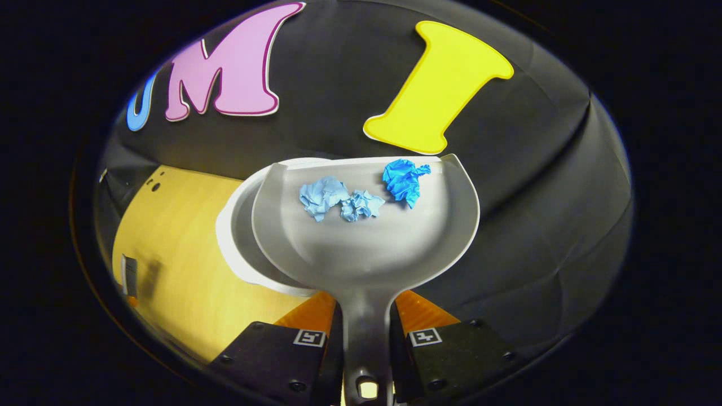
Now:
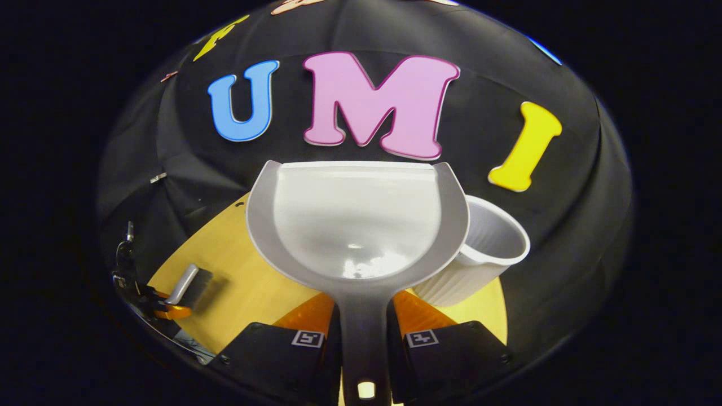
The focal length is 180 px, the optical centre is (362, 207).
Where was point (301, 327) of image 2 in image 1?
on the gripper
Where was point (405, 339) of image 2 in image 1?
on the gripper
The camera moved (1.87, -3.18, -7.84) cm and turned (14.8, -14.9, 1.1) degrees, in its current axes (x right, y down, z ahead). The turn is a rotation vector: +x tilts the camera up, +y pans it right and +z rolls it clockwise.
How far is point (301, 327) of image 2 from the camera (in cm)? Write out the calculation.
Same point in image 1: it moves with the camera, so can't triangulate
Depth by eye ≈ 7.6 cm
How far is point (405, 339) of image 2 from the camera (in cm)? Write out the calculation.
Same point in image 1: it moves with the camera, so can't triangulate
Depth by eye ≈ 6.2 cm
